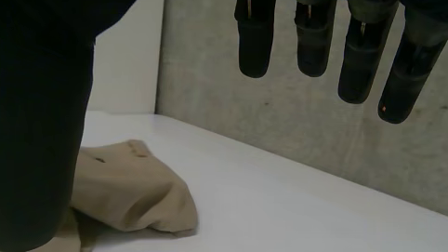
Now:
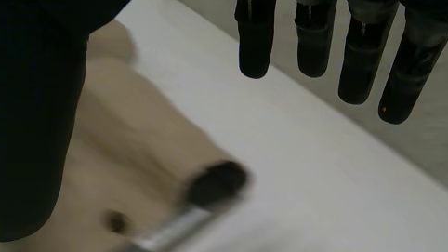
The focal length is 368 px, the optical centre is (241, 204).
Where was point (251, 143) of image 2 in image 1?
[257, 218]
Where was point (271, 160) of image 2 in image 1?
[282, 230]
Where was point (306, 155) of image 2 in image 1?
[318, 220]
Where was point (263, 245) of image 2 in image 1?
out of view
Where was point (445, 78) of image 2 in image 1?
[438, 118]
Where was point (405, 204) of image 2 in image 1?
[442, 248]
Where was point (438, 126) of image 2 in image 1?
out of view
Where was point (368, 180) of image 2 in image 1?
[393, 232]
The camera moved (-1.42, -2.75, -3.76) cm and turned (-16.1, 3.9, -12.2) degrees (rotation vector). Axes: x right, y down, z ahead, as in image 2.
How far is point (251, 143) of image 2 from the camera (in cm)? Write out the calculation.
Match in image 1: (257, 218)
Lens distortion: small
Without the rotation = (257, 218) rotated by (16.1, -3.9, 12.2) degrees = (240, 114)
Parallax in y = 114 - 143 = -29 px
Pixels from centre = 114 - 204 = -90 px
Depth = (focal length · move down - pixels from centre · move ahead) / parallax = (368 · (-2.75) - (-90) · (-3.76)) / (-29) = (-1012 - 338.4) / (-29) = -1350.4 / (-29) = 46.6 cm
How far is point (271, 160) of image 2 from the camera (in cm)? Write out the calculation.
Match in image 1: (282, 230)
Lens distortion: small
Without the rotation = (282, 230) rotated by (16.1, -3.9, 12.2) degrees = (262, 132)
Parallax in y = 132 - 160 = -28 px
Pixels from centre = 132 - 204 = -72 px
Depth = (focal length · move down - pixels from centre · move ahead) / parallax = (368 · (-2.75) - (-72) · (-3.76)) / (-28) = (-1012 - 270.72) / (-28) = -1282.72 / (-28) = 45.8 cm
